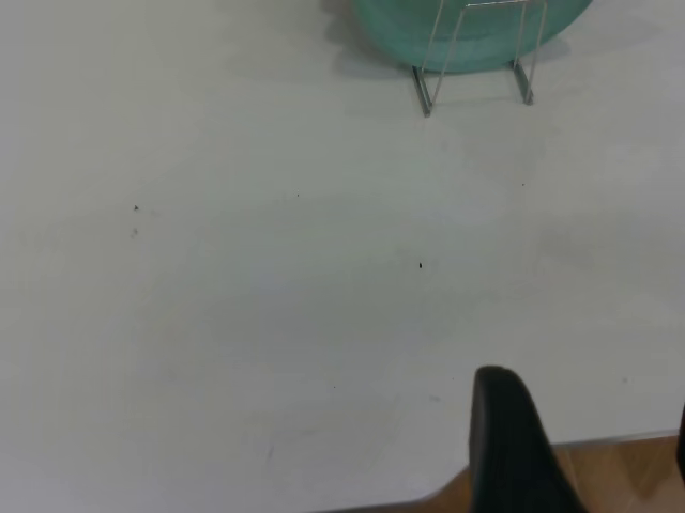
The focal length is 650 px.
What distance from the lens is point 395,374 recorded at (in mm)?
415

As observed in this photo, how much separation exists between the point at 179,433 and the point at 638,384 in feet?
0.929

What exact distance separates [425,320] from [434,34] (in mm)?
202

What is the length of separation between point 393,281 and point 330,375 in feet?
0.256

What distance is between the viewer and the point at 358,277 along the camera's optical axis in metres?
0.446

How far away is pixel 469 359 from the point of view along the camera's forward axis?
1.371ft

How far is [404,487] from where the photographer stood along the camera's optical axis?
384mm

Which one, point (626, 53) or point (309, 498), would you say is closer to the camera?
point (309, 498)

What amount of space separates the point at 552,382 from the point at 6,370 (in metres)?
0.344

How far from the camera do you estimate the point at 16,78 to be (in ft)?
1.747

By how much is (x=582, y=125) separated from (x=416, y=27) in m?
0.149

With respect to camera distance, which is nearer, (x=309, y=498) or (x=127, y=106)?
(x=309, y=498)

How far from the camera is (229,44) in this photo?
54.3 cm

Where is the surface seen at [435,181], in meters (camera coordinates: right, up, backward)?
(0.062, 0.061, -0.479)

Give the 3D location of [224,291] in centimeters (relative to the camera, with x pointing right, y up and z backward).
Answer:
(-8.6, -1.8, -44.4)

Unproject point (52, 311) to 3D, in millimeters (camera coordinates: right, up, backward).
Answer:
(-197, -31, -439)

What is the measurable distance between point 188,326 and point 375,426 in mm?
139

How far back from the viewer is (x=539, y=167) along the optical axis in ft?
1.581

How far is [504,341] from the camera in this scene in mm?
422

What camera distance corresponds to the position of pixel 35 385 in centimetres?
41.6
